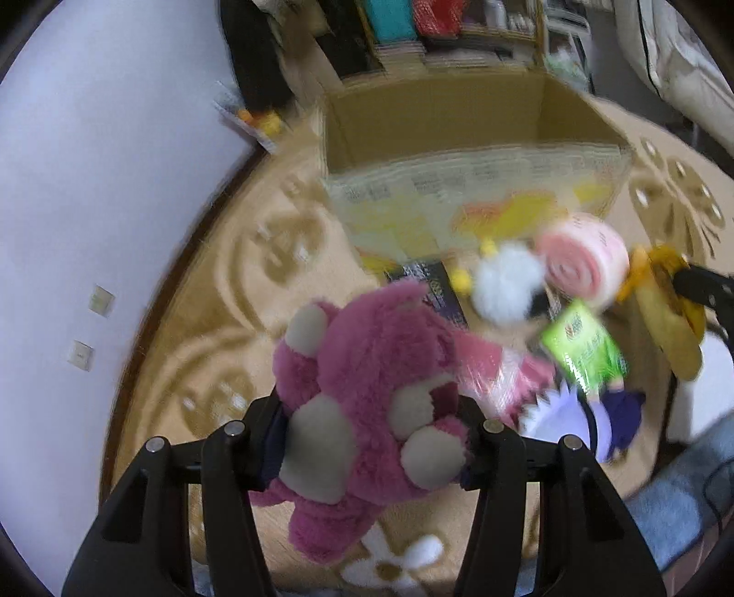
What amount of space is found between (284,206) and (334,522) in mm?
345

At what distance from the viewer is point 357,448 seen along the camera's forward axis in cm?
7.6

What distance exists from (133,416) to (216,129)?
1149 millimetres

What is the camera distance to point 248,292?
29.5cm

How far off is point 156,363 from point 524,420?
394mm

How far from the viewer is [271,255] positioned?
310mm

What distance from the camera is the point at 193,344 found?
0.933 ft

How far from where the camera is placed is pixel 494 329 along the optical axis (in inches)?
8.19

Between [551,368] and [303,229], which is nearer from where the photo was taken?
[551,368]

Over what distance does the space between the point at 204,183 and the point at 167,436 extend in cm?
108.6

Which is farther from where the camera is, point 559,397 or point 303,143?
point 303,143

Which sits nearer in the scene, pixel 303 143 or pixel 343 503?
pixel 343 503

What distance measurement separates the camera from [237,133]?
1039 mm

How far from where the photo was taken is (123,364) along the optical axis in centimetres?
77.5

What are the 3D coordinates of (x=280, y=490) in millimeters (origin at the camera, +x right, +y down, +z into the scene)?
(-30, 70, 84)

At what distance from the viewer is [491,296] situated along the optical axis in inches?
7.35

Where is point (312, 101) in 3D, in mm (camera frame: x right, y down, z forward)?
(-217, -843, 978)
